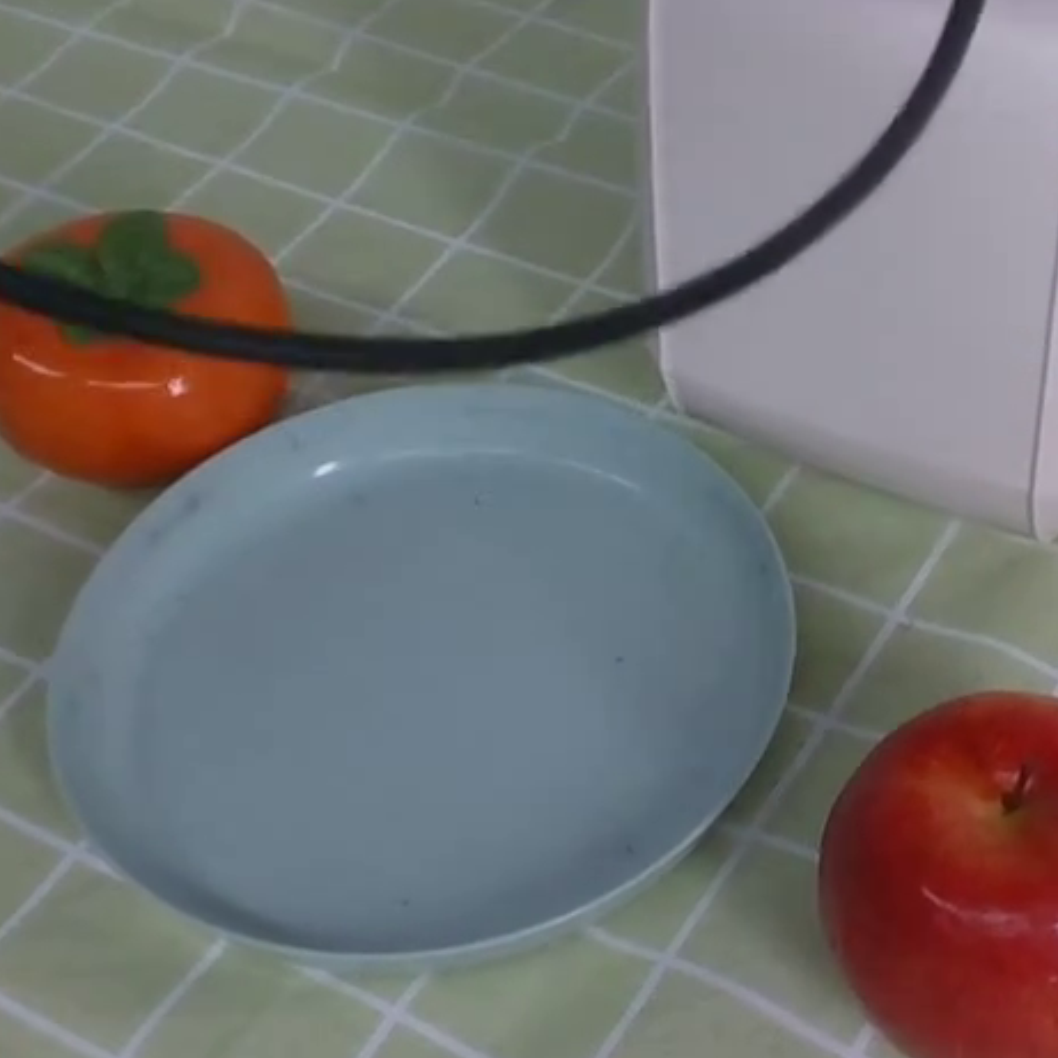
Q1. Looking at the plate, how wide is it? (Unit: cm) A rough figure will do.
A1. Approx. 19 cm.

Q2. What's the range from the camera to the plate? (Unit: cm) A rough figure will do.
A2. Approx. 54 cm.

